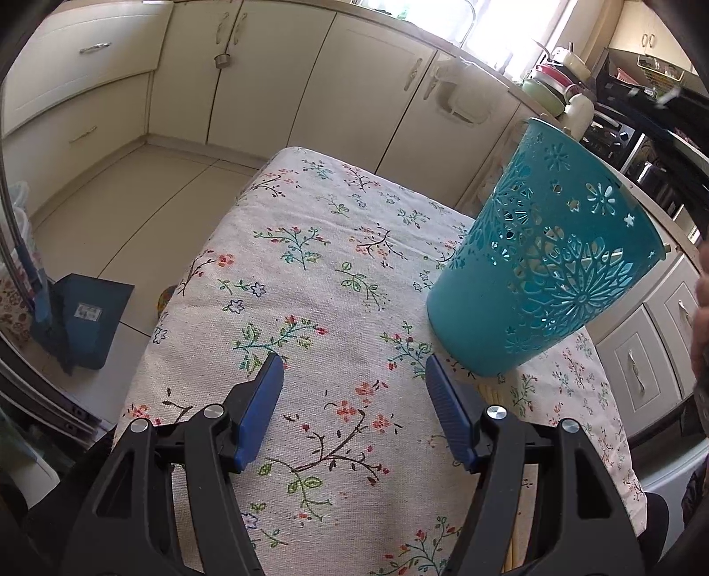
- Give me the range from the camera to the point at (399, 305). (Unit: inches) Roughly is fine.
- Around 8 inches.
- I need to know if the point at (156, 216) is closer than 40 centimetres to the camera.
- No
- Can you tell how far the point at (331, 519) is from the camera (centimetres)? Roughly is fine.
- Somewhere near 9 centimetres.
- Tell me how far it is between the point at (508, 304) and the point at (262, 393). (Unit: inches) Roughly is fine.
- 5 inches
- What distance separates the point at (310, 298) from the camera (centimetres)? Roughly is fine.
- It's about 17 centimetres away.
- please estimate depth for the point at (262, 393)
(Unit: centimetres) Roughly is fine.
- Looks like 9 centimetres.
